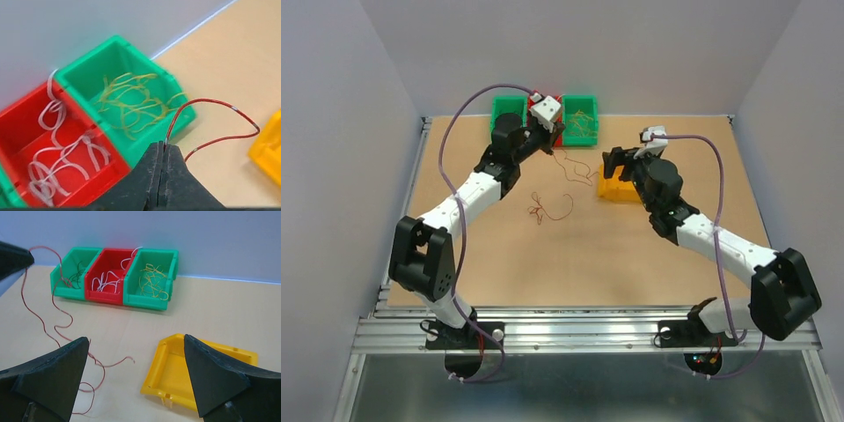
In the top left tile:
What distance separates the red bin at x=90, y=187 from the camera (meters)?
Answer:
0.404 m.
Work out how far the spot at x=72, y=184 is from the camera's viewpoint. In meters, please.
Answer:
0.451 m.
What distance is the spot at x=216, y=125 from the camera at (meters)?
Answer:
0.463 m.
Could you figure out which of the spot at x=265, y=147 and the spot at x=109, y=6 is farther away?
Answer:
The spot at x=109, y=6.
Is the spot at x=193, y=190 nearer to the point the photo was taken from than the spot at x=177, y=27?
Answer:
Yes.
What is the distance between the spot at x=109, y=6 and the red bin at x=90, y=187, measured point to point (meters)?
Answer:
0.259 m.
How much distance separates the camera from the spot at x=61, y=101 (meters)?
Answer:
0.477 m.
